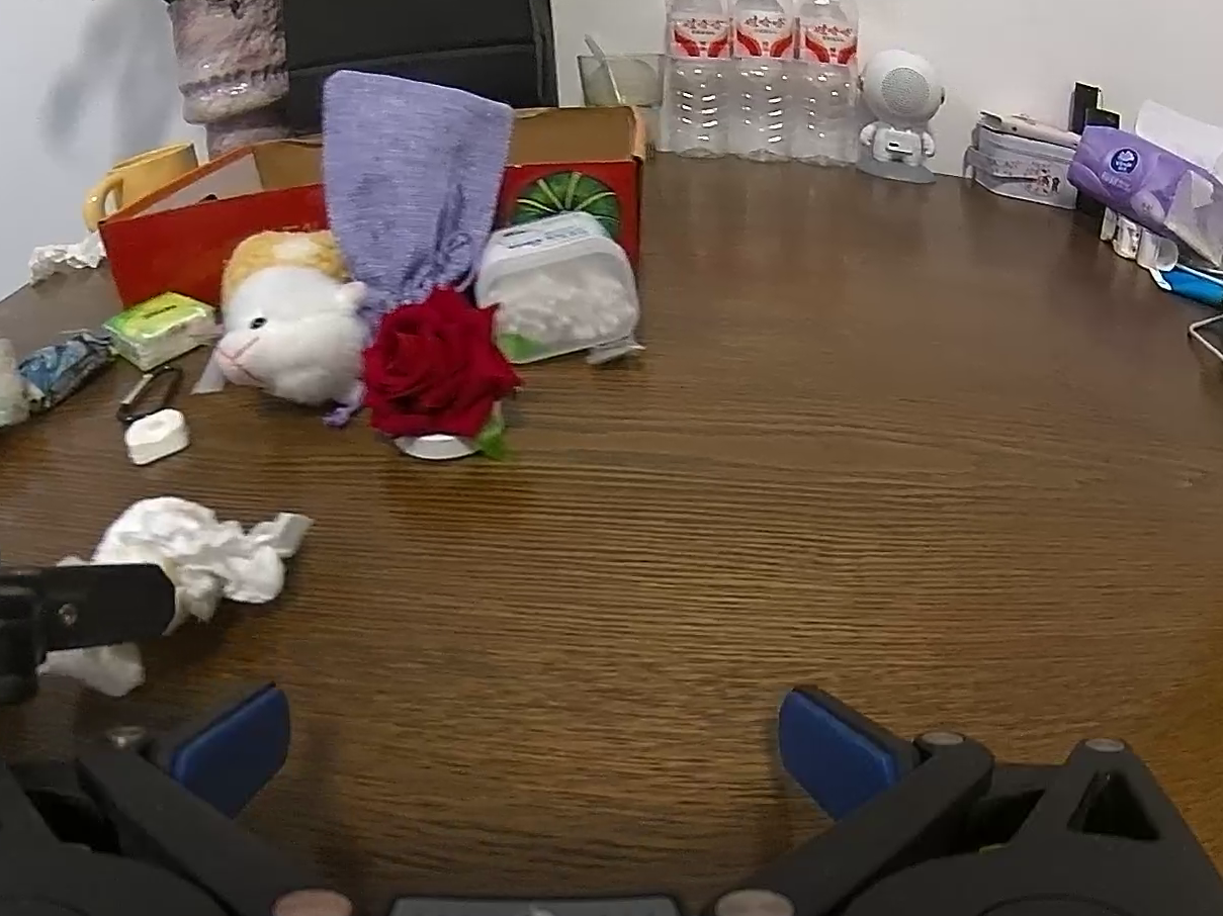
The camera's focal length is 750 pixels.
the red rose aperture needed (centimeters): 5.0
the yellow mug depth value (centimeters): 61.9
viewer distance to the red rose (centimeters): 25.2
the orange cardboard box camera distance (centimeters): 35.2
